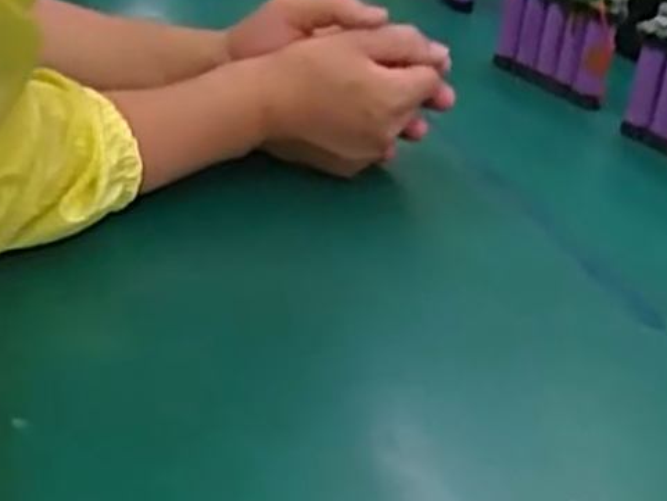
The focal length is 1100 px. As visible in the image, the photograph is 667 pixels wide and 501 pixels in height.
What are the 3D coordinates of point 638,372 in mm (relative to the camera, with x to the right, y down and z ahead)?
(149, 60, 585)

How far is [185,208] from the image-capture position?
26.17 inches

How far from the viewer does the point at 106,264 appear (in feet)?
2.009

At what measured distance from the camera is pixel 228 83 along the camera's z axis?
0.680 m

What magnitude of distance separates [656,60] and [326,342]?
1.331 ft

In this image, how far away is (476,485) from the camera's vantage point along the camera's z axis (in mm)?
496

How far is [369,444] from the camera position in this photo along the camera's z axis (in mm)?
496

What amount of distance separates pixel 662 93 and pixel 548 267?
8.79 inches

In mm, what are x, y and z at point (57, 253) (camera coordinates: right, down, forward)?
(-156, 2, 608)

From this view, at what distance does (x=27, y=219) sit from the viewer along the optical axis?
56.7 cm

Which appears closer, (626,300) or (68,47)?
(626,300)

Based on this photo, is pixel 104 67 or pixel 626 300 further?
pixel 104 67

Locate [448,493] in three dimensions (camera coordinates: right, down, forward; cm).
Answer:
(4.7, 10.2, 48.8)

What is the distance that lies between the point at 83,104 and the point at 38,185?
65 mm

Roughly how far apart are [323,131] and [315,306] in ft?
0.488

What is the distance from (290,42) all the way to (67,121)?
0.182 meters

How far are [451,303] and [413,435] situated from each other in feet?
0.440

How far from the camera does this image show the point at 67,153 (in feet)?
1.867

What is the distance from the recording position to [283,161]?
2.363ft

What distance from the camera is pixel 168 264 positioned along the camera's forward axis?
0.618 m
